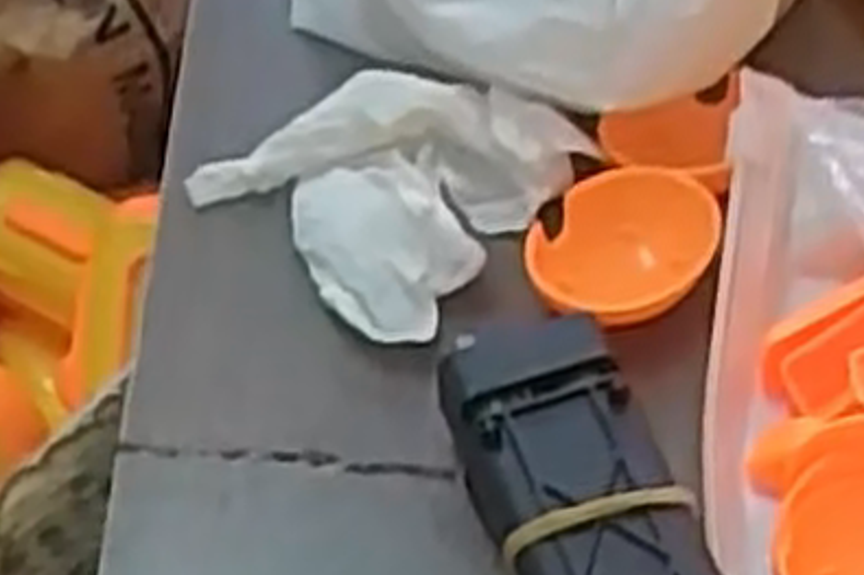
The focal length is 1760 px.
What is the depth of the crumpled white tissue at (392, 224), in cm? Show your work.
Endpoints: (549, 106), (352, 328)
Physical size ≈ 6.4 cm
Size in the image = √((549 - 352)² + (328 - 106)²) = 297 px
Depth = focal length · physical size / size in the image = 1760 · 6.4 / 297 = 37.9 cm
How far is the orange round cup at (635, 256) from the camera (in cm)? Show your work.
Endpoints: (523, 246), (719, 246)
Physical size ≈ 4.0 cm
Size in the image = 719 - 523 = 196 px
Depth = focal length · physical size / size in the image = 1760 · 4.0 / 196 = 35.9 cm
